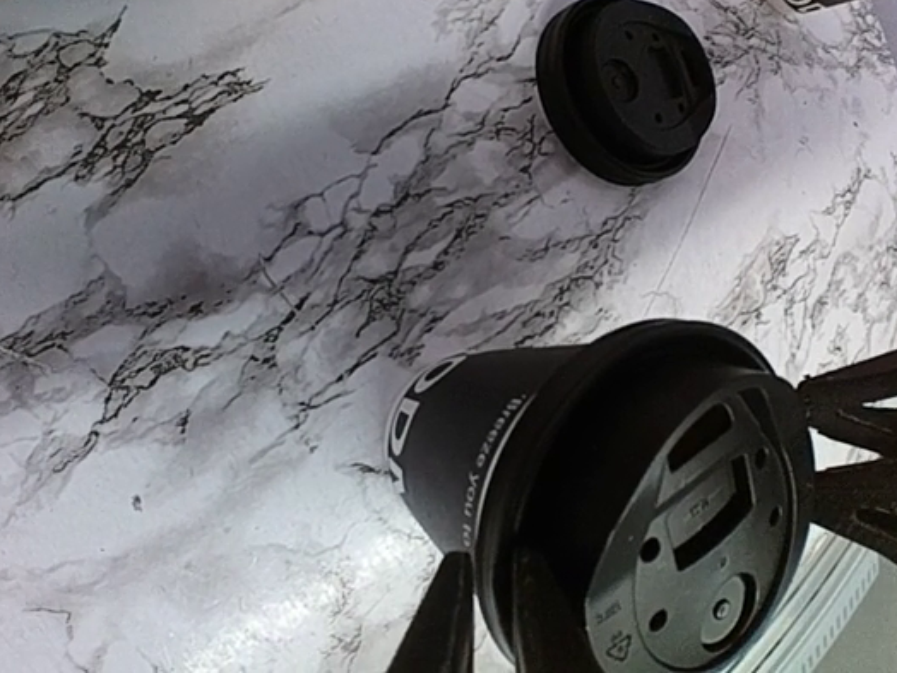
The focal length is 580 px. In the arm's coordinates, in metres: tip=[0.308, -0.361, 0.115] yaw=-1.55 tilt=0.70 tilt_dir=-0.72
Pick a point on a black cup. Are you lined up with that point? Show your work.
Black cup: pixel (639, 458)
Spot straight below the gripper: (491, 572)
Gap right in the picture ≈ 0.020 m
Gap up in the picture ≈ 0.022 m
Picture right, in the arm's axes = (cos(yaw), sin(yaw)) = (cos(-1.55), sin(-1.55)) = (0.021, -1.000)
Picture up, in the arm's axes = (-sin(yaw), cos(yaw)) = (1.000, 0.021)
Move = gap right · picture right + gap up · picture up = 0.020 · (0.021, -1.000) + 0.022 · (1.000, 0.021) = (0.022, -0.020) m
Target = tip + move = (0.308, -0.361) + (0.022, -0.020) = (0.330, -0.381) m
Length of the move = √(0.022² + (-0.020)²) = 0.030 m
Lined up (within 0.02 m)? 0.030 ≥ 0.02, so no
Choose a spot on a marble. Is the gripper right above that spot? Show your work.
Marble: pixel (228, 201)
Spot straight below the gripper: (491, 572)
Gap right in the picture ≈ -0.037 m
Gap up in the picture ≈ 0.083 m
Picture right, in the arm's axes = (cos(yaw), sin(yaw)) = (cos(-1.55), sin(-1.55)) = (0.021, -1.000)
Picture up, in the arm's axes = (-sin(yaw), cos(yaw)) = (1.000, 0.021)
Move = gap right · picture right + gap up · picture up = -0.037 · (0.021, -1.000) + 0.083 · (1.000, 0.021) = (0.082, 0.039) m
Target = tip + move = (0.308, -0.361) + (0.082, 0.039) = (0.390, -0.322) m
Length of the move = √(0.082² + 0.039²) = 0.091 m
Lined up (within 0.02 m)? 0.091 ≥ 0.02, so no
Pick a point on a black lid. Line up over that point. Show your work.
Black lid: pixel (627, 91)
Spot straight below the gripper: (491, 572)
Gap right in the picture ≈ 0.113 m
Gap up in the picture ≈ 0.137 m
Picture right, in the arm's axes = (cos(yaw), sin(yaw)) = (cos(-1.55), sin(-1.55)) = (0.021, -1.000)
Picture up, in the arm's axes = (-sin(yaw), cos(yaw)) = (1.000, 0.021)
Move = gap right · picture right + gap up · picture up = 0.113 · (0.021, -1.000) + 0.137 · (1.000, 0.021) = (0.139, -0.110) m
Target = tip + move = (0.308, -0.361) + (0.139, -0.110) = (0.447, -0.471) m
Length of the move = √(0.139² + (-0.110)²) = 0.177 m
Already lined up (within 0.02 m)? 0.177 ≥ 0.02, so no
